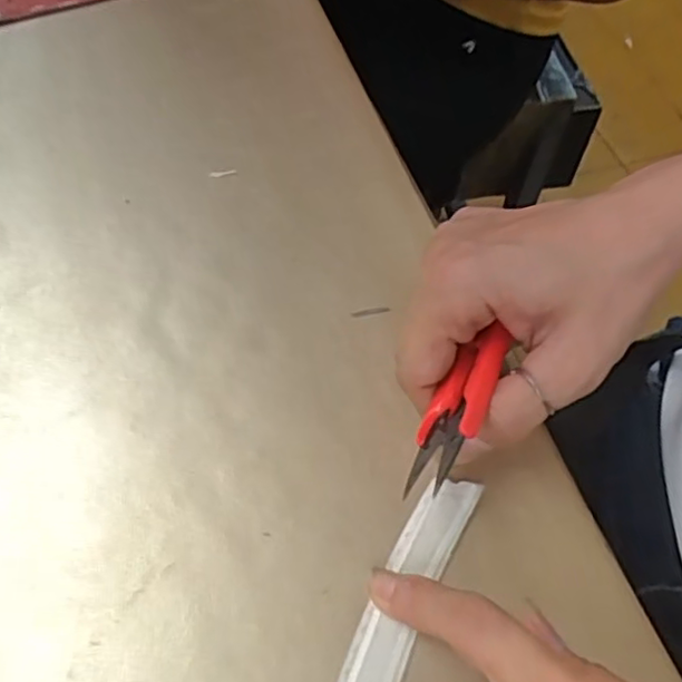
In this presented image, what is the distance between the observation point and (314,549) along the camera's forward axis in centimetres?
25.2

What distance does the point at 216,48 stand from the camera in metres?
0.383

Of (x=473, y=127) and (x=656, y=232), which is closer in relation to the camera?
(x=656, y=232)

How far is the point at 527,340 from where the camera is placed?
251mm

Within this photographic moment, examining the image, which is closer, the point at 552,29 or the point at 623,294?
the point at 623,294

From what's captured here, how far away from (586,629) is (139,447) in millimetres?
173

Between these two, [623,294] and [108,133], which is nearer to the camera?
[623,294]

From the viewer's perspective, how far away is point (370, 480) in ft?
0.871

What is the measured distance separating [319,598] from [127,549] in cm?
7.0

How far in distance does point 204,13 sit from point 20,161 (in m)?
0.144

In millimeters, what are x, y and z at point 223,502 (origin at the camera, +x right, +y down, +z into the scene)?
(-44, 60, 260)

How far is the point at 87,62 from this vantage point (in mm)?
375

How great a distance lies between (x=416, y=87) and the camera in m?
0.668

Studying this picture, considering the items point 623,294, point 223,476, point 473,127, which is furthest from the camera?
point 473,127

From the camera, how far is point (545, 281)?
0.773 ft

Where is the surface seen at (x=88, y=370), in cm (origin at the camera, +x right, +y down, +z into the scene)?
(-10.4, 1.2, 28.3)

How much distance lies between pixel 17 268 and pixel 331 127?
0.168m

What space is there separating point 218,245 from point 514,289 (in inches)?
5.64

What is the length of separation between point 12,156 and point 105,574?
0.217 m

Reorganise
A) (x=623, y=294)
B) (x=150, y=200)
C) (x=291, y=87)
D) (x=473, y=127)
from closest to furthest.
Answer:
(x=623, y=294) < (x=150, y=200) < (x=291, y=87) < (x=473, y=127)

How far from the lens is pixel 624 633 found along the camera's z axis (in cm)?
25.1

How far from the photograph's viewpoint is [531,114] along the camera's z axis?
0.730 m

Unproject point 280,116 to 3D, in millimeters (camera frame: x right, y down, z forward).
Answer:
(-32, -117, 358)
